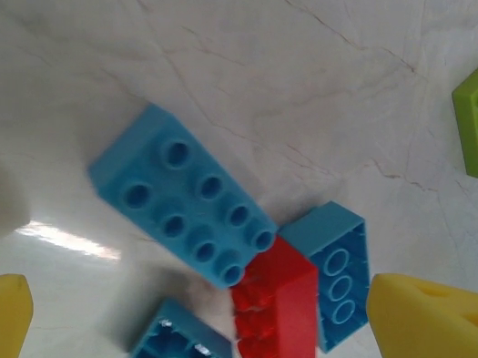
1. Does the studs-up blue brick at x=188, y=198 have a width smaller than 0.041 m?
yes
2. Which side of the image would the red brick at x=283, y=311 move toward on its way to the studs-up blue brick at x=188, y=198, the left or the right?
left
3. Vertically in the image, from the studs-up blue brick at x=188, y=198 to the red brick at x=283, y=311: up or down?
down
